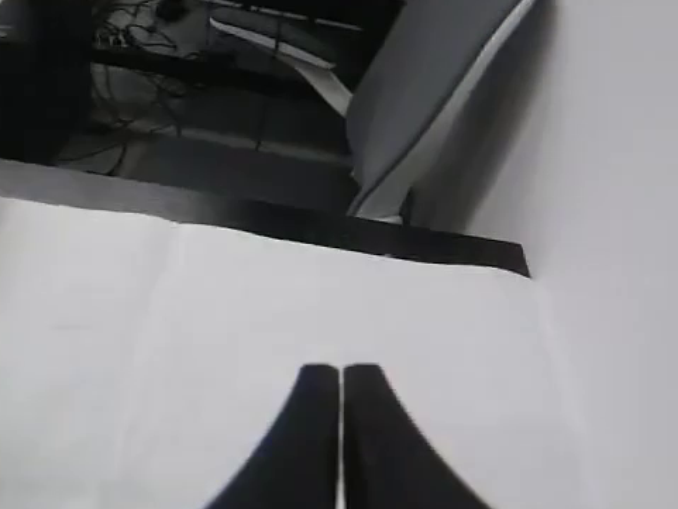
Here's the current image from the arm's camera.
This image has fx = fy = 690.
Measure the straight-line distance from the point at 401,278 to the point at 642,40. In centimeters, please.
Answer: ~32.2 centimeters
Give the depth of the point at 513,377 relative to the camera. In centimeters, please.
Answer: ~66.1 centimeters
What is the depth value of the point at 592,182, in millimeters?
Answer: ~658 millimeters
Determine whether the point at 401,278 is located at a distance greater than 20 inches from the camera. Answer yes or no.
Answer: yes
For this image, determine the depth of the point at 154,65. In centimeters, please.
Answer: ~235.2 centimeters
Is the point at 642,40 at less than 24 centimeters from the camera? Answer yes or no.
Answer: no
